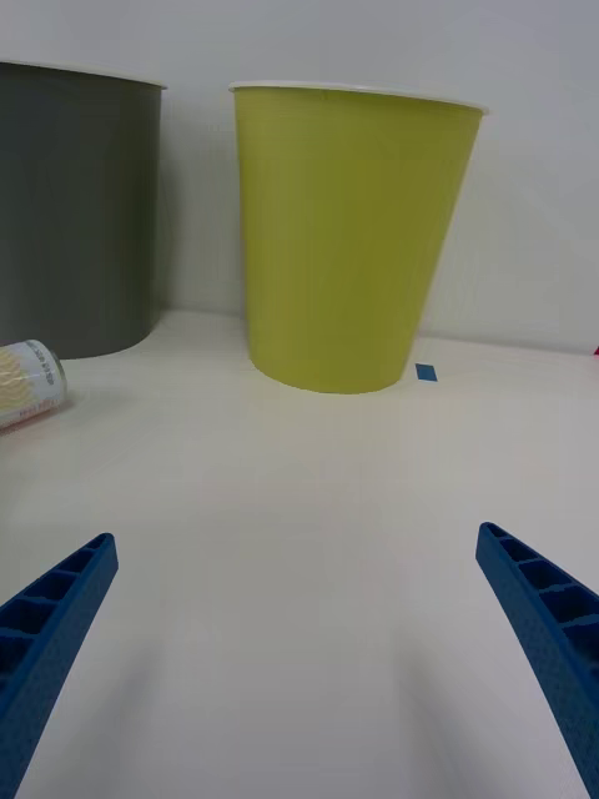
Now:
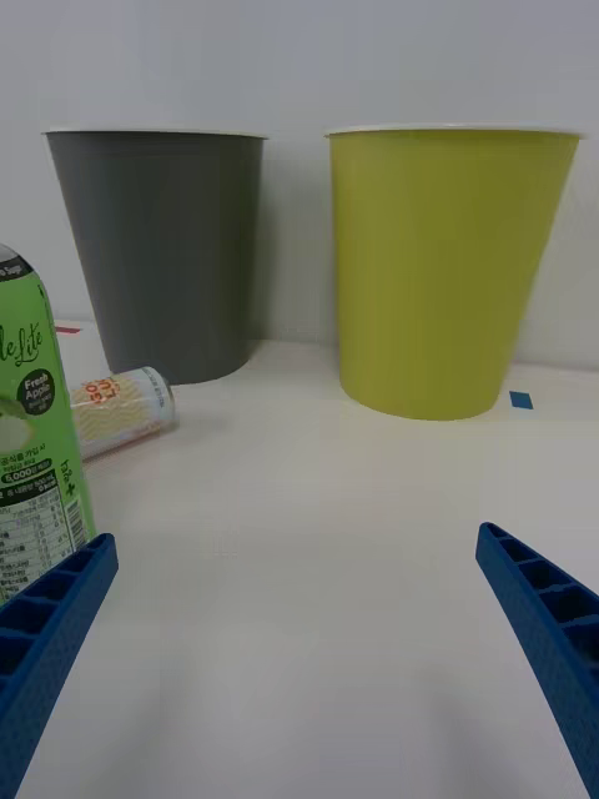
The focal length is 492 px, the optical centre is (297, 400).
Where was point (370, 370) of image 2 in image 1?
[280, 343]
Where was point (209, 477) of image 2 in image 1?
[108, 461]
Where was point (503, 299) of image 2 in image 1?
[411, 272]
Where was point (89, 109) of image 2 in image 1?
out of view
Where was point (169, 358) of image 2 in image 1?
[59, 330]
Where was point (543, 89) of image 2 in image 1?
[448, 62]
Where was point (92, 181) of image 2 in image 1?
out of view
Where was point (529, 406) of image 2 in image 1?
[434, 379]
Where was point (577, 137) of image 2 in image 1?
[481, 113]
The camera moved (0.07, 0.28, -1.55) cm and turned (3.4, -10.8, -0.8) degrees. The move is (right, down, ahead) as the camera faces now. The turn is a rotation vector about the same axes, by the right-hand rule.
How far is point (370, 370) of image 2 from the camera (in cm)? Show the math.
In image 1: (280, 343)
Lens distortion: small
Corrected for the turn = (280, 343) rotated by (-3.4, 10.8, 0.8) degrees = (374, 372)
Parallax in x = 374 − 370 = 4 px, too small to triangulate
Estimated depth ≈ 43.7 cm
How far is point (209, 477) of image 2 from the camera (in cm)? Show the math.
In image 1: (108, 461)
Lens distortion: small
Corrected for the turn = (108, 461) rotated by (-3.4, 10.8, 0.8) degrees = (206, 485)
Parallax in y = 485 − 477 = 8 px, too small to triangulate
Estimated depth ≈ 35.1 cm
